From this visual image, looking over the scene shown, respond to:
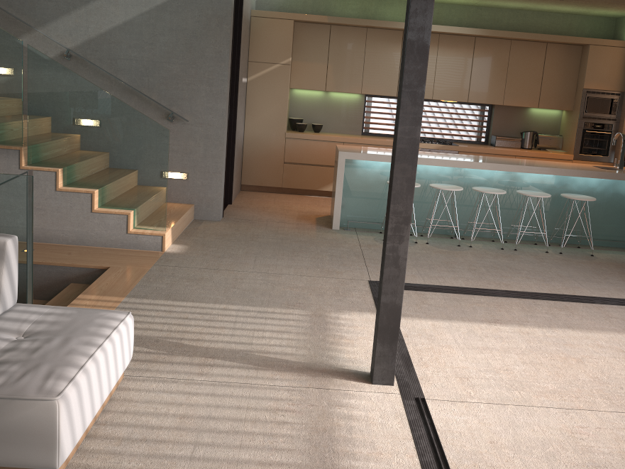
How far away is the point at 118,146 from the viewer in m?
5.65

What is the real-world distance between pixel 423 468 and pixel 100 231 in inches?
155

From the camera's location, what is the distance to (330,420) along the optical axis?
124 inches

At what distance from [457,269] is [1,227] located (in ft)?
13.0

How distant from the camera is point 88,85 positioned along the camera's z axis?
18.1 ft

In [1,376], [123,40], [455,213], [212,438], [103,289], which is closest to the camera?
[1,376]

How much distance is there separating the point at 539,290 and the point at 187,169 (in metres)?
3.91

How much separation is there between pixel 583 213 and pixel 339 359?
15.5 ft

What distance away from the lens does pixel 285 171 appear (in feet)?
29.8

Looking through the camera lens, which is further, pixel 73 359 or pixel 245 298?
pixel 245 298

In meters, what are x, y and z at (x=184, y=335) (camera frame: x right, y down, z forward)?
(-0.81, 0.63, 4.01)

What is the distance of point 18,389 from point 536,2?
812cm

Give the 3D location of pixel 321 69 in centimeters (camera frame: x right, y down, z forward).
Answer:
(13, -240, 896)

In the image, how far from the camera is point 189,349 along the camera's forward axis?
12.5 ft

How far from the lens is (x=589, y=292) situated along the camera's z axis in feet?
18.2

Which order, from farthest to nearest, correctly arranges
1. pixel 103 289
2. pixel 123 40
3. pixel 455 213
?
pixel 455 213
pixel 123 40
pixel 103 289

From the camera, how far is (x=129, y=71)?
6770mm

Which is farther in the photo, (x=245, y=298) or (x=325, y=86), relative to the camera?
(x=325, y=86)

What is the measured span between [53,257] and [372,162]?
3.56 metres

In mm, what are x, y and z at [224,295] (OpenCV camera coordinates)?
(-662, 457, 4777)

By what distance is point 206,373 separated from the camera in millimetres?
3535

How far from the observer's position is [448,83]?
355 inches
